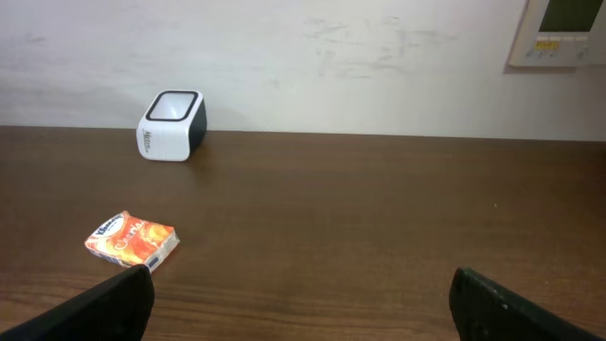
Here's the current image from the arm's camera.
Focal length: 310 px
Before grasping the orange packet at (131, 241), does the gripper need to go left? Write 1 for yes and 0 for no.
1

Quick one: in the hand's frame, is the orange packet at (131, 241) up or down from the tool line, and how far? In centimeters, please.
12.4 centimeters down.

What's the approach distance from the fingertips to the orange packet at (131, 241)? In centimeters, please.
17.9 centimeters.

